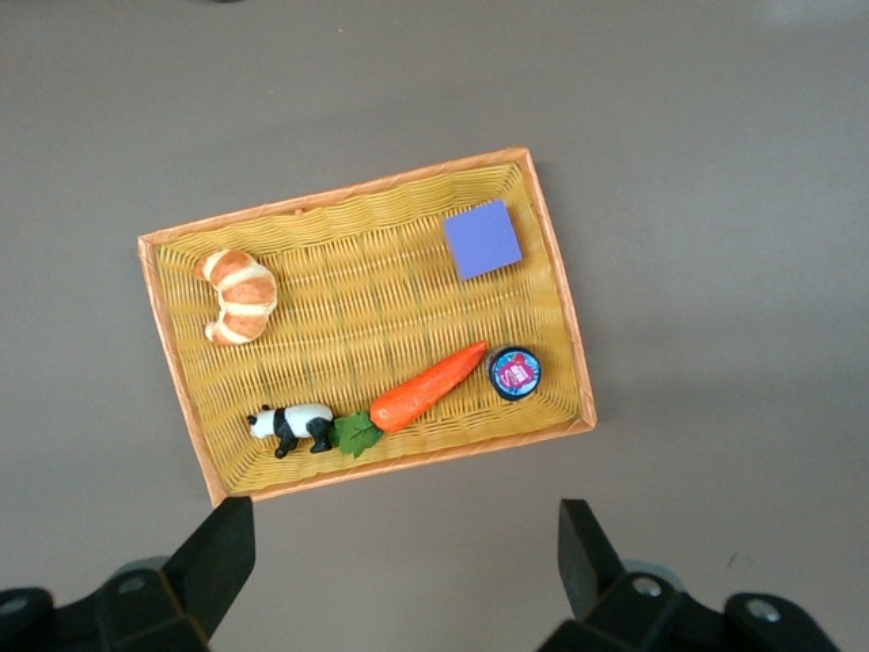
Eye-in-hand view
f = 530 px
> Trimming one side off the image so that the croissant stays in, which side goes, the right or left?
Right.
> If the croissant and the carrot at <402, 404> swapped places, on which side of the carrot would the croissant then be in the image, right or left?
Right.
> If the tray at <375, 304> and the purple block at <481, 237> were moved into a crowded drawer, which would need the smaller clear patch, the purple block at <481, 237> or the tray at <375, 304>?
The purple block.
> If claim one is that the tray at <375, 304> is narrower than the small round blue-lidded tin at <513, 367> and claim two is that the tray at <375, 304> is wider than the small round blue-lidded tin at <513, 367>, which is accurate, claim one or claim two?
Claim two.
